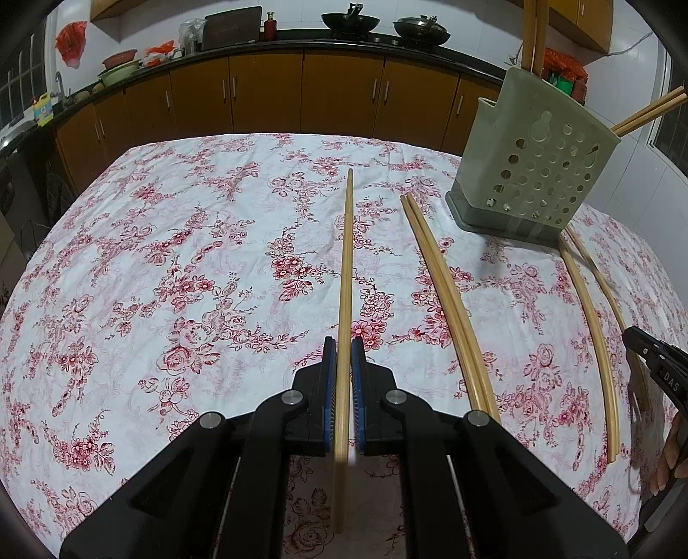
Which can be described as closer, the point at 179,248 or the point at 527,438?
the point at 527,438

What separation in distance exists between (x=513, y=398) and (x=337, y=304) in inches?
4.63

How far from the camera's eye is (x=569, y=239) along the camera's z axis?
23.1cm

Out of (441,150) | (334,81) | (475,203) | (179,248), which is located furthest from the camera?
(441,150)

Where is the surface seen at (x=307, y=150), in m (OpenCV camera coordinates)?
(-0.040, -0.144, 0.270)

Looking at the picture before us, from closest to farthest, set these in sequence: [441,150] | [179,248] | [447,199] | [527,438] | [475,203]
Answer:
[527,438]
[179,248]
[475,203]
[447,199]
[441,150]

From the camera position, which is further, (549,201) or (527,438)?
(549,201)

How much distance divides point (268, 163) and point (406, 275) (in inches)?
7.16

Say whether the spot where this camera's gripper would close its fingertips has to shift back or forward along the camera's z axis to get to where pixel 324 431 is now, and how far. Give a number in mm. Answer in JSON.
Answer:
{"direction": "back", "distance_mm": 61}

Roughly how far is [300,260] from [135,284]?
118mm

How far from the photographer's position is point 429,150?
0.306 meters

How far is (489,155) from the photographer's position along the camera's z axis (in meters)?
0.158

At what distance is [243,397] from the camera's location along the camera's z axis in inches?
4.30

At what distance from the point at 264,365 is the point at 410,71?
4.425 feet

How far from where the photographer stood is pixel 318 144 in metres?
0.282

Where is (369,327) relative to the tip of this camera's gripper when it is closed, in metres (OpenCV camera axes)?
(0.014, -0.009, 0.010)

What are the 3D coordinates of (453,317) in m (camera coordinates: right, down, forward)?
(0.064, 0.022, 0.144)

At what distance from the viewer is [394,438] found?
0.219ft

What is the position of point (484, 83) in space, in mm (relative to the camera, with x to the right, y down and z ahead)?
(706, -977, 911)

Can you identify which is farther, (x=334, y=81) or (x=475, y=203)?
(x=334, y=81)

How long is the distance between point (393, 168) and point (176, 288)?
229 millimetres

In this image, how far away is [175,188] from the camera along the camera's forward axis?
210 millimetres

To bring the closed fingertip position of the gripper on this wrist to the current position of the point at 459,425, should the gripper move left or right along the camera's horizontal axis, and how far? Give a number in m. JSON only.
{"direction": "right", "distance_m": 0.037}

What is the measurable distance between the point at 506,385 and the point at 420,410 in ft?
0.281

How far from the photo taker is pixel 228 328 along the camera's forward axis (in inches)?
5.14

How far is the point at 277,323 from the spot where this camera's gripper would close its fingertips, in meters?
0.037

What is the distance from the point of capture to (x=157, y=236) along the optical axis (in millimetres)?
168
